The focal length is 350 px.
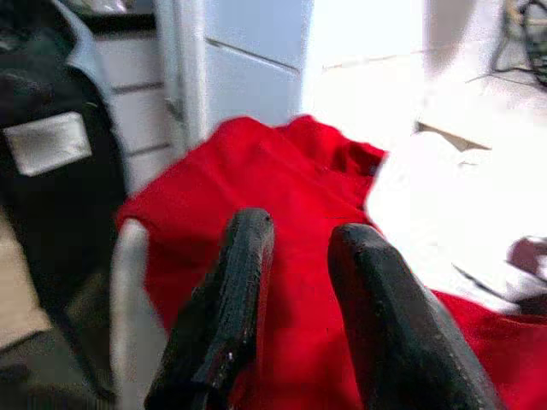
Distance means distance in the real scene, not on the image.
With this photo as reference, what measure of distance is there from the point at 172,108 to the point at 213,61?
0.088 metres

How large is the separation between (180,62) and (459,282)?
1.080 feet

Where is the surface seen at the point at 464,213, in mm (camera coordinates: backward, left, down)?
(-233, -133, 9)

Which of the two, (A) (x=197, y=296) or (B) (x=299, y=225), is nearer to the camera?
(A) (x=197, y=296)

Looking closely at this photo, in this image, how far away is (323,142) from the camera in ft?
0.879

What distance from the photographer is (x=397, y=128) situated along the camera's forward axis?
0.421 metres

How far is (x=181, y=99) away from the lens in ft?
1.278

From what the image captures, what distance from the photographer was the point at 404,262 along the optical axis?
7.5 centimetres

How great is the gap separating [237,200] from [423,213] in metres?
0.128

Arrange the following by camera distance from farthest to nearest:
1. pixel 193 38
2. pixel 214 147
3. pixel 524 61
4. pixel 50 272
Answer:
pixel 524 61, pixel 50 272, pixel 193 38, pixel 214 147

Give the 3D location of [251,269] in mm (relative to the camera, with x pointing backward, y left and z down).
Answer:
(-69, 4, 14)

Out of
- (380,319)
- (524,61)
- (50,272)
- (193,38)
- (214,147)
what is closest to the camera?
(380,319)

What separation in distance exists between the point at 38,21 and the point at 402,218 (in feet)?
1.235

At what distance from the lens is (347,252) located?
8.3cm

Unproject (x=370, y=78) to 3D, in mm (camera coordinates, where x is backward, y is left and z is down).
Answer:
(-321, -94, -114)

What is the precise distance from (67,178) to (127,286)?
0.788 ft

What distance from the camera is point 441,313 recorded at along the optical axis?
6.3 centimetres

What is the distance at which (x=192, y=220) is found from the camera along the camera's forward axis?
0.691 ft

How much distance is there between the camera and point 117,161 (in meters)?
0.432

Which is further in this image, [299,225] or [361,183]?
[361,183]

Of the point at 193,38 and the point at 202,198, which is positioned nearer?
the point at 202,198

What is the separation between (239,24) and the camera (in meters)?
0.300

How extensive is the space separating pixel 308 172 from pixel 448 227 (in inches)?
4.03
